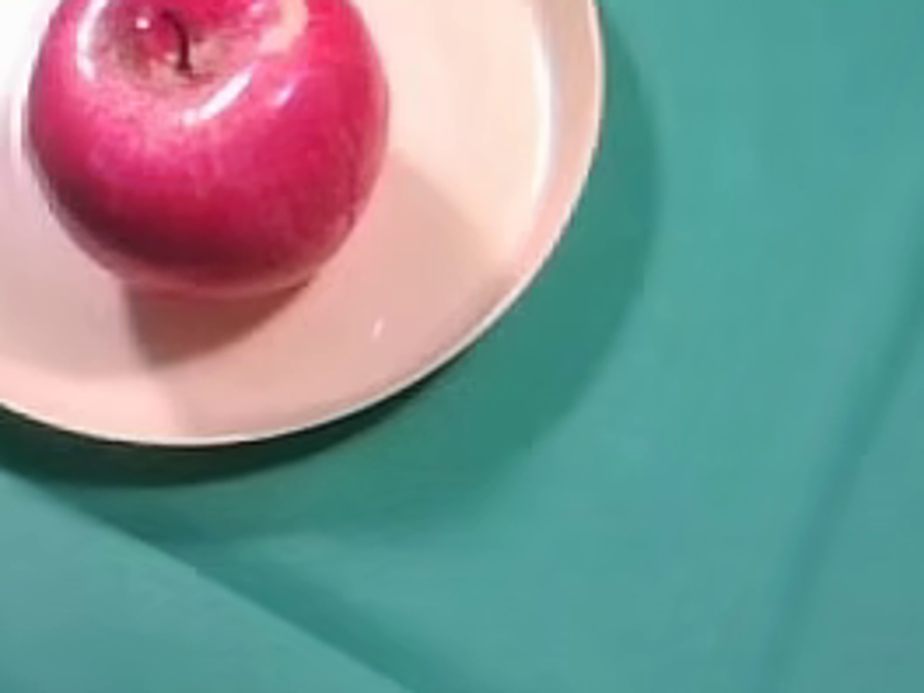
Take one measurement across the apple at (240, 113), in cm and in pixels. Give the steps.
True size ≈ 7.4 cm
Edges: (26, 113), (386, 113)
Size in the image = 386 − 26 = 360 px
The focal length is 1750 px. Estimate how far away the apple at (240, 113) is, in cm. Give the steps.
Depth = focal length × true size / size in the image = 1750 × 7.4 / 360 = 36.0 cm
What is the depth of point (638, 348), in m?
0.403
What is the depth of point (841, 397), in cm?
39.8
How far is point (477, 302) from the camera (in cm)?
39.7
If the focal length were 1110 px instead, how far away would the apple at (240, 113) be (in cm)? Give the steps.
Depth = focal length × true size / size in the image = 1110 × 7.4 / 360 = 22.8 cm
